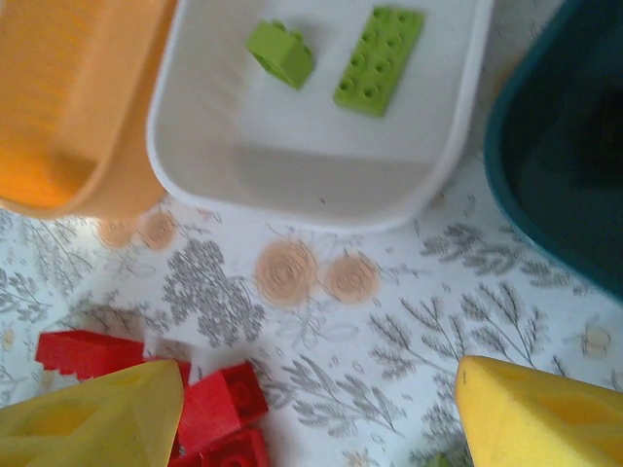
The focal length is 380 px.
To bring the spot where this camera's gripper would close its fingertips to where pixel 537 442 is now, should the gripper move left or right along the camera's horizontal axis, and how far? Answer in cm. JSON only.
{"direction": "right", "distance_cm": 3.5}

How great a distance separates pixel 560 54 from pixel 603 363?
0.448ft

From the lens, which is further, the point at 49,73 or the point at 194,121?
the point at 49,73

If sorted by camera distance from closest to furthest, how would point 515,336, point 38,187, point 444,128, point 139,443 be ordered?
1. point 139,443
2. point 515,336
3. point 444,128
4. point 38,187

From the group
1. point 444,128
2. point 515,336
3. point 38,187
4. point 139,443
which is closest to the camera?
point 139,443

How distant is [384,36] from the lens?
0.221 m

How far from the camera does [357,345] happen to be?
8.29 inches

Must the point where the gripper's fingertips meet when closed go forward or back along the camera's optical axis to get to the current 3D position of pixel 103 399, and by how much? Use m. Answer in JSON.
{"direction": "back", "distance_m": 0.023}

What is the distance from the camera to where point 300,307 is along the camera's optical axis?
22.6 cm

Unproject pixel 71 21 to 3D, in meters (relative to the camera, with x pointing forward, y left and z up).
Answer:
(0.315, 0.204, 0.177)

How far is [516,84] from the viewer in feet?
0.463

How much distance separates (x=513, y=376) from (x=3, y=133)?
37.1 cm

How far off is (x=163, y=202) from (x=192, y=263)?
5.4 centimetres

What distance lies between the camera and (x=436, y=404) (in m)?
0.192

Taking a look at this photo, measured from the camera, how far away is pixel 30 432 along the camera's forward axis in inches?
2.48

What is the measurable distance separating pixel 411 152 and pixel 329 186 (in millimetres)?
51

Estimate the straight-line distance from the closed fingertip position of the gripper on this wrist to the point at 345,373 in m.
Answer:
0.125

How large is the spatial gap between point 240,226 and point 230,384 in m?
0.098

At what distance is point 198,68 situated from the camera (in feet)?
0.733

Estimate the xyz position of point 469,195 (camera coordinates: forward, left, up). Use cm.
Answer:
(20.3, -8.3, 2.1)

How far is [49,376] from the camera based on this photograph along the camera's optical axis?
288 millimetres

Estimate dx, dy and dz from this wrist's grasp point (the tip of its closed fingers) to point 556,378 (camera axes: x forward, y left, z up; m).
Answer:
(-0.017, -0.048, 0.006)

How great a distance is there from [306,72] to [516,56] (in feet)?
0.399

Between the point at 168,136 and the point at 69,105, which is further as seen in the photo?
the point at 69,105

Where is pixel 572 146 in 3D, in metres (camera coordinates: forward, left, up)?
(0.185, -0.127, 0.043)

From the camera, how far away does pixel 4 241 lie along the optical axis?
1.095 ft
